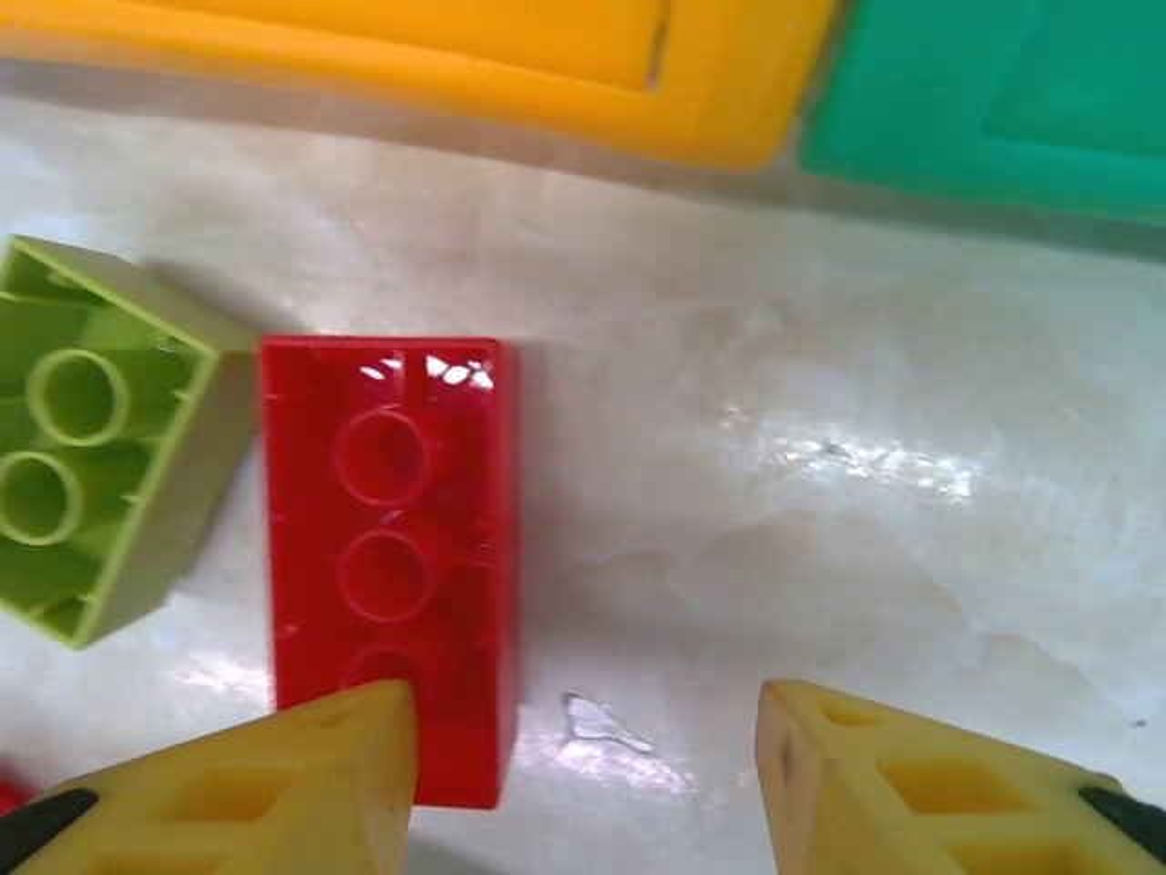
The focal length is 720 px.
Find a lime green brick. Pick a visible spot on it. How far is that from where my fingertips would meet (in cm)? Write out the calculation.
Where the fingertips would meet: pixel (588, 716), depth ≈ 9.3 cm
Lime green brick: pixel (128, 378), depth ≈ 9.6 cm
Forward = object depth − fingertip depth = 9.6 − 9.3 = 0.3 cm
Right of the fingertips ≈ -6.2 cm
Down from the fingertips ≈ -4.4 cm
Straight-line distance = √(forward² + right² + down²) = √(0.3² + (-6.2)² + (-4.4)²) = 7.6 cm
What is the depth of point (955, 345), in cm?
11.0
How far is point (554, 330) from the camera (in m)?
0.113
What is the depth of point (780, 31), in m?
0.067
